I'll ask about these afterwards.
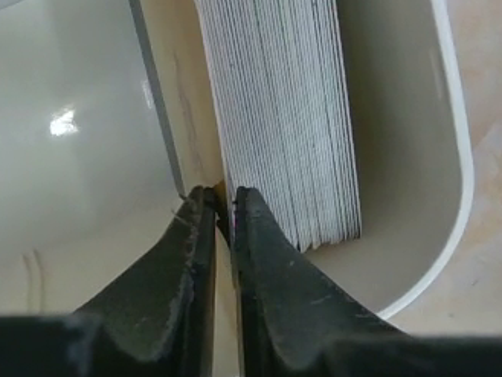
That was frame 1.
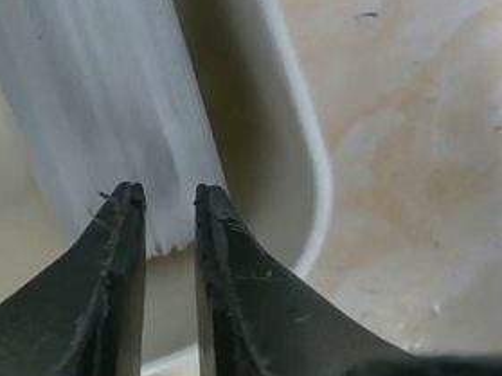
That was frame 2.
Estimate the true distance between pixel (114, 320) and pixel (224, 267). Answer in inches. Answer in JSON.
{"estimate_in": 0.8}
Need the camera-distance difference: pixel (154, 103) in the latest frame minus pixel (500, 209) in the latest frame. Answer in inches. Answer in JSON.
{"estimate_in": -4.1}
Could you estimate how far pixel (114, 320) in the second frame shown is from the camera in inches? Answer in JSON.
{"estimate_in": 3.5}
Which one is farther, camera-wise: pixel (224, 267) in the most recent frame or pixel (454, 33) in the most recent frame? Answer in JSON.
{"estimate": "pixel (454, 33) in the most recent frame"}
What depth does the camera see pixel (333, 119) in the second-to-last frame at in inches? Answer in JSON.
{"estimate_in": 6.3}
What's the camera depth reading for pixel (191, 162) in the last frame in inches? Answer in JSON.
{"estimate_in": 6.7}
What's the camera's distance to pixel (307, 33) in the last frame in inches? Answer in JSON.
{"estimate_in": 8.6}
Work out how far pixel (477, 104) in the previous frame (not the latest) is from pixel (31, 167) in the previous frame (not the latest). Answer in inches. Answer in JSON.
{"estimate_in": 6.1}
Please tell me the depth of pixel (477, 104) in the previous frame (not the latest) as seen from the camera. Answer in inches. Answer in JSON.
{"estimate_in": 9.4}
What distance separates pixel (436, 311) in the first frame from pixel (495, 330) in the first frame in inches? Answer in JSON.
{"estimate_in": 1.4}
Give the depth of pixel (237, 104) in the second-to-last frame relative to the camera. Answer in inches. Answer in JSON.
{"estimate_in": 5.9}
